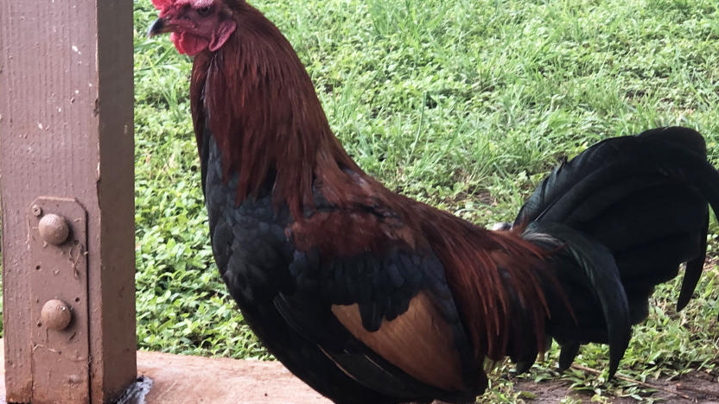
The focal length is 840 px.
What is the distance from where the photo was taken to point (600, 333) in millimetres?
2425

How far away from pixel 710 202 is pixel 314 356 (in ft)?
3.80

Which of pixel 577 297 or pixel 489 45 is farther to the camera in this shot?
pixel 489 45

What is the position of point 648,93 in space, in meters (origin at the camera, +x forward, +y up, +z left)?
(5.13, 0.66, -1.76)

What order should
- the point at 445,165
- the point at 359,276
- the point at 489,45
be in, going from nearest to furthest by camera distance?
1. the point at 359,276
2. the point at 445,165
3. the point at 489,45

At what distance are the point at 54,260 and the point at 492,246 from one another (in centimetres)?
125

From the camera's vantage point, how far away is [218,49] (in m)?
2.18

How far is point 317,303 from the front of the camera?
2160 millimetres

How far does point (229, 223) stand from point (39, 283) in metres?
0.64

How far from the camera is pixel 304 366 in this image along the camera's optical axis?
225 centimetres

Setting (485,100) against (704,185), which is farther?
(485,100)

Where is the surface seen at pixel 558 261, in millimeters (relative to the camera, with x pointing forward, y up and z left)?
(2422, -170, -572)

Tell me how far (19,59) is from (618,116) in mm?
3639

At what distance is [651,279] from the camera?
242 cm

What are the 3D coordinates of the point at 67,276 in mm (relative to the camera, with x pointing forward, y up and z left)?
(2374, -212, 825)

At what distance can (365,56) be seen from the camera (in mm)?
5635

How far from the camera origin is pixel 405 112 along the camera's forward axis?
17.0 ft

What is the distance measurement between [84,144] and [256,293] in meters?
0.64

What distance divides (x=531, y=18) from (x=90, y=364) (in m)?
4.50

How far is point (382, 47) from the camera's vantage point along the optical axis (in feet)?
18.8

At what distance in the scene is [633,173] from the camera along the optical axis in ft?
7.74

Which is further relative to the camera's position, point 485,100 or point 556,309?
point 485,100

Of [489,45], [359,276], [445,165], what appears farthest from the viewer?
[489,45]
